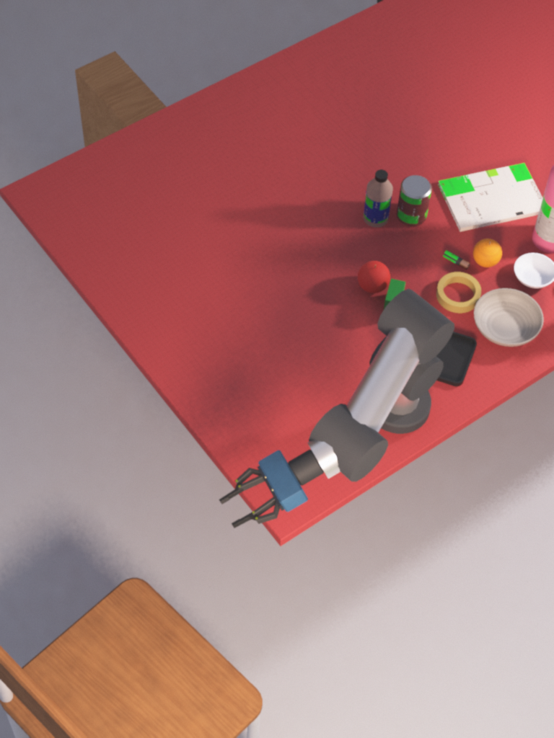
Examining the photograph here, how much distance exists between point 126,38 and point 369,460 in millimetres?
2581

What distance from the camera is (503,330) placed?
3.21 m

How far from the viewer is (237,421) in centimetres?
305.6

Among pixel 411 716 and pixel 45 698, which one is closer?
pixel 45 698

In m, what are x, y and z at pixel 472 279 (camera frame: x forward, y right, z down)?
(3.262, 0.457, -0.208)

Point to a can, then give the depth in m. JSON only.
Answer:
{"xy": [413, 200], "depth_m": 3.295}

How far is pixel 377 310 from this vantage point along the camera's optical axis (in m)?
3.23

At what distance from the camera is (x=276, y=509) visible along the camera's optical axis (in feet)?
8.85

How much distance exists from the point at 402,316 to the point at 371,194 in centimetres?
57.6

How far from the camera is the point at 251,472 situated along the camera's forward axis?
2768 mm

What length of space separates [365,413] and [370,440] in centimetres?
6.5

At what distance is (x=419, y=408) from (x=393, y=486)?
85.0 centimetres

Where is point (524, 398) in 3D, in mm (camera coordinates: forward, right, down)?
(4033, 715, 87)

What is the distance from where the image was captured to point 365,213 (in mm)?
3360

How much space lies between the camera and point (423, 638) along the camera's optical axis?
3612mm

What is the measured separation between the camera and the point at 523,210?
3398 millimetres

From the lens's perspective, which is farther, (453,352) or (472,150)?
(472,150)

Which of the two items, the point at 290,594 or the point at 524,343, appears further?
the point at 290,594

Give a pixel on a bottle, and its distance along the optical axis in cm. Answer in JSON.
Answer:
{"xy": [378, 199], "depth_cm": 329.0}
